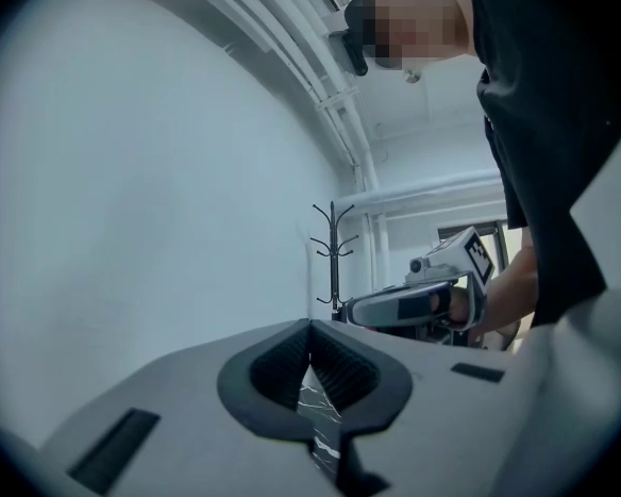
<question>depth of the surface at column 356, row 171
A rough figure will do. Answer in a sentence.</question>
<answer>The distance from the camera to the surface at column 356, row 171 is 195 centimetres.</answer>
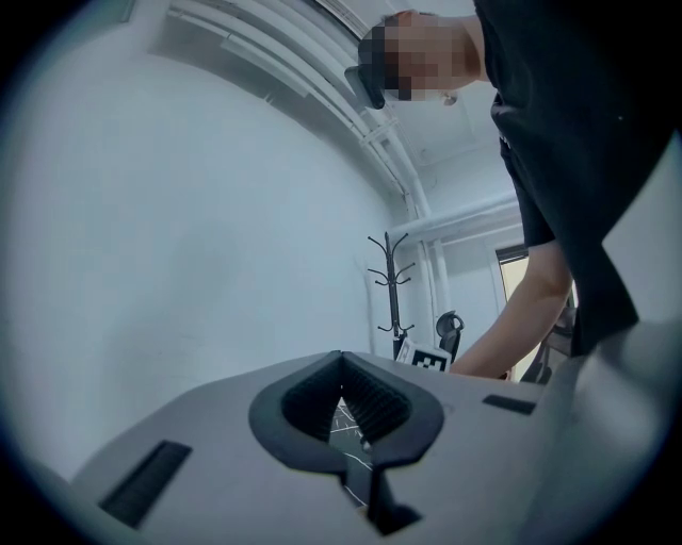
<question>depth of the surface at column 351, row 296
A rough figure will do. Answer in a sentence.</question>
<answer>The distance from the camera to the surface at column 351, row 296 is 115 centimetres.</answer>
